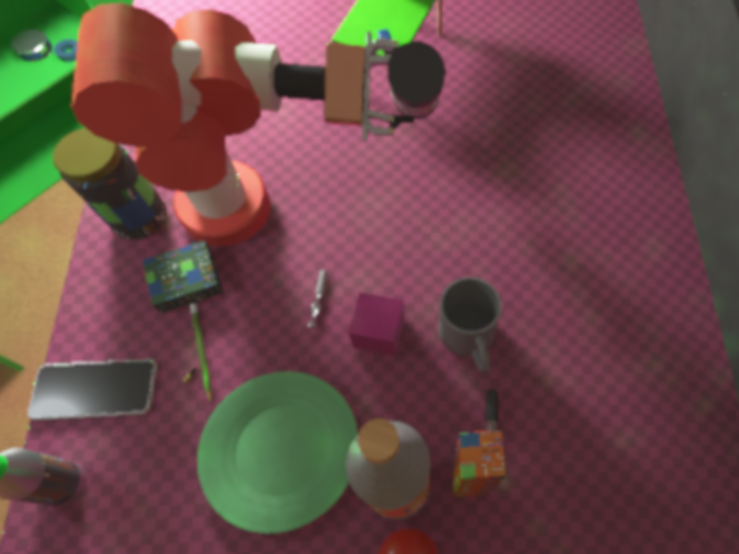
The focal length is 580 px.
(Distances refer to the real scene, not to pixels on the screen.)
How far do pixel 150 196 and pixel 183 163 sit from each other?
0.507 ft

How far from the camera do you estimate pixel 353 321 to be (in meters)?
0.73

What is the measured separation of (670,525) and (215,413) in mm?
564

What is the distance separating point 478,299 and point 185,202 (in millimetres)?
429

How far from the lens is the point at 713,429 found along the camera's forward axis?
683 mm

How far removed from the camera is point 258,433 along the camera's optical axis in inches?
29.05

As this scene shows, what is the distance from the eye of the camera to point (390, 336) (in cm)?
72.1

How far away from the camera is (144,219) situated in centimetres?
84.7

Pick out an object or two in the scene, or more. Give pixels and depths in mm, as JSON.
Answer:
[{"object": "plate", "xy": [277, 452], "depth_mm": 725}, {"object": "jar", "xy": [111, 183], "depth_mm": 770}, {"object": "phone", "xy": [92, 388], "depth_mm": 780}, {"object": "box", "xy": [181, 277], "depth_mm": 816}]

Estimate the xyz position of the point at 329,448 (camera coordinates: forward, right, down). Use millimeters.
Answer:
(719, -47, 209)

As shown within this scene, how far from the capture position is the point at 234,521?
0.68 meters

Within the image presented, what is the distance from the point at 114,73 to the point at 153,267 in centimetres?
29.3

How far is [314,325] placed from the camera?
79.1cm

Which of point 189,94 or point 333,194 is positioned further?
point 333,194

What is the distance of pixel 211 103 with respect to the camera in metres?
0.70

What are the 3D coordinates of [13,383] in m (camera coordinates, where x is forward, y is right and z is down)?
(1.581, -0.865, 0.266)
